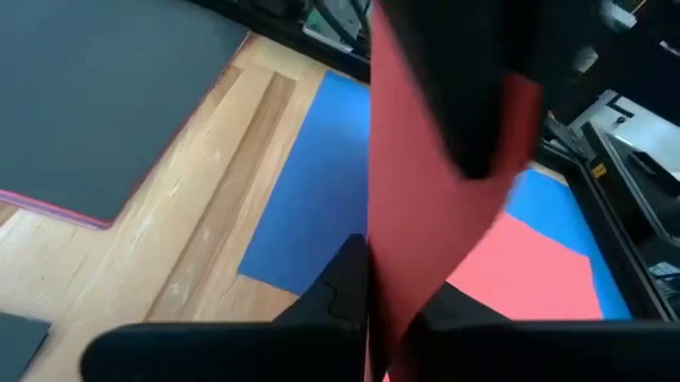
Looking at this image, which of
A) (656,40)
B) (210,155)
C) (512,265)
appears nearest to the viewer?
(210,155)

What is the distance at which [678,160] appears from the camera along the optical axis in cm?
241.2

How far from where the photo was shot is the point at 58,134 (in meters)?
0.180

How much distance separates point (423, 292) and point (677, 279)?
101.8cm

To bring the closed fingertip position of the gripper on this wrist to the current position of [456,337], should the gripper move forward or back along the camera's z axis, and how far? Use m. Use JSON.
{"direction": "back", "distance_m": 0.061}

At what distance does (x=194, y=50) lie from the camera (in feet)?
0.885

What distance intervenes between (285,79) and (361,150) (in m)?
0.091

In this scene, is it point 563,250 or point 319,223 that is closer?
point 319,223

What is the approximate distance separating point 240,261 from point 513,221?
9.17 inches

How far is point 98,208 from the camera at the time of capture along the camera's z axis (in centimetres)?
16.4

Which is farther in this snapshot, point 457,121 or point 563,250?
point 563,250

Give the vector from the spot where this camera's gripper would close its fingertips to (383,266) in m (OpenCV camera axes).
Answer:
(0.000, -0.001, -0.028)

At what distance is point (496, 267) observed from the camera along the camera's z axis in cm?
24.9

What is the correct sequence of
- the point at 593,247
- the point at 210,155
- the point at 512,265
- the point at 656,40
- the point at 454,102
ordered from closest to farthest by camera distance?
1. the point at 454,102
2. the point at 210,155
3. the point at 512,265
4. the point at 593,247
5. the point at 656,40

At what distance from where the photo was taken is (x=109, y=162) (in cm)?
18.2

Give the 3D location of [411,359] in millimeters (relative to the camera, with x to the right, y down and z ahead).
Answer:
(14, 32, 65)

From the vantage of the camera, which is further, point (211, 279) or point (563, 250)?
point (563, 250)

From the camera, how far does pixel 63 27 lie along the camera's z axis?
23.0 cm

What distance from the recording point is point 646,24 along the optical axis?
63.1 cm

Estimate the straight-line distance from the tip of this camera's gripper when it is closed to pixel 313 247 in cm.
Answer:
9.5

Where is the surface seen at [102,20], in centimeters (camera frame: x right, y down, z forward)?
(-17.2, -12.5, 24.9)

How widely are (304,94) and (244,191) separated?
122mm

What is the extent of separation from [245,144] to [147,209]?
3.02 inches

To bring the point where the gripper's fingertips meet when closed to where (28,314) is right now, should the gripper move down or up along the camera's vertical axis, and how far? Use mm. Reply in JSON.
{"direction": "down", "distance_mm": 28}

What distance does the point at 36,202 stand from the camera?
0.155 m

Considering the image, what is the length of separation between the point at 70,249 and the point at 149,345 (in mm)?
152

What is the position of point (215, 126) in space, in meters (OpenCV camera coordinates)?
(-0.082, -0.043, 0.228)
